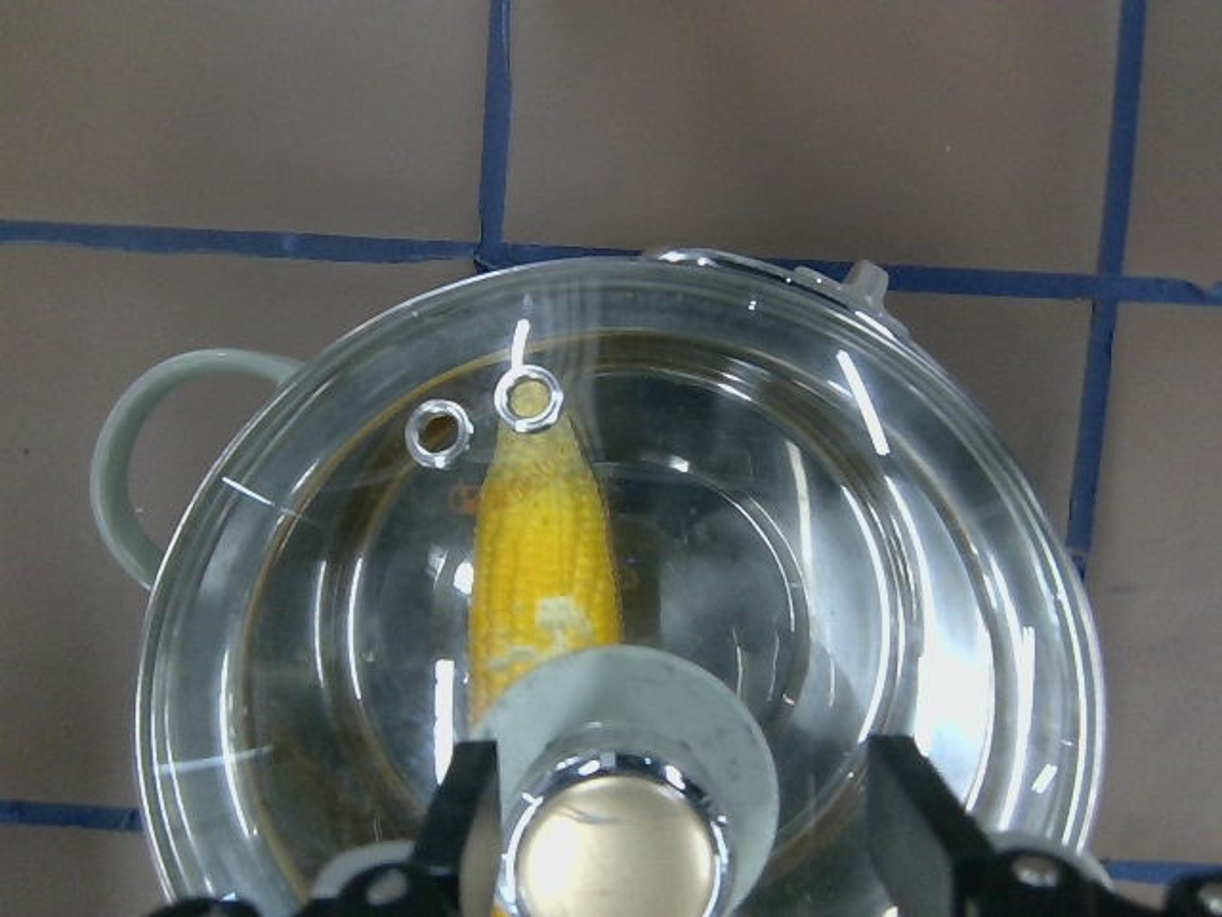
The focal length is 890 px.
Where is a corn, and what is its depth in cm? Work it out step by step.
Position in the image: (545, 600)
Endpoints: (474, 569), (611, 569)
Size in the image = 611 − 474 = 137 px
Actual size ≈ 4.2 cm
Distance = focal length × actual size ÷ size in the image = 890 × 4.2 ÷ 137 = 27.3 cm
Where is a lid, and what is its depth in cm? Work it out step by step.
Position in the image: (548, 400)
Endpoints: (157, 584), (1077, 581)
Size in the image = √((1077 − 157)² + (584 − 581)²) = 920 px
Actual size ≈ 23.0 cm
Distance = focal length × actual size ÷ size in the image = 890 × 23.0 ÷ 920 = 22.2 cm
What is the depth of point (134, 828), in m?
0.369
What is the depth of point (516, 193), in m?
0.345
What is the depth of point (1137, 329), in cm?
34.5
